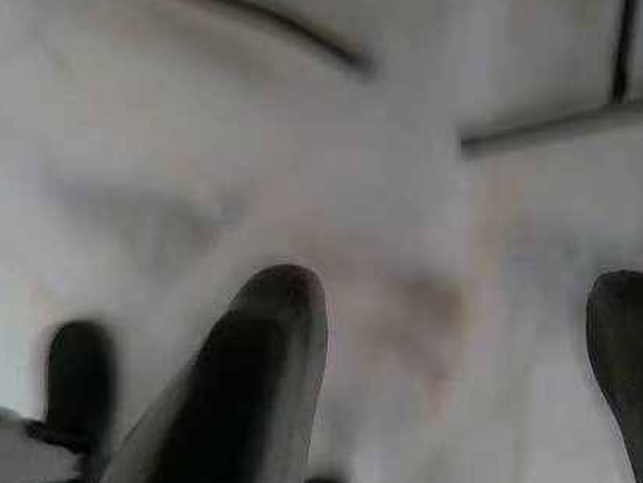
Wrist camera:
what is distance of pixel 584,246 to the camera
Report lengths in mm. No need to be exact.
650 millimeters
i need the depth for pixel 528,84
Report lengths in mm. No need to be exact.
714 millimeters
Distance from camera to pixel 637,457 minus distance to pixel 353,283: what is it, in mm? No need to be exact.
-578 millimeters
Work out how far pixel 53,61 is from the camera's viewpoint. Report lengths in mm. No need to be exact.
734 millimeters
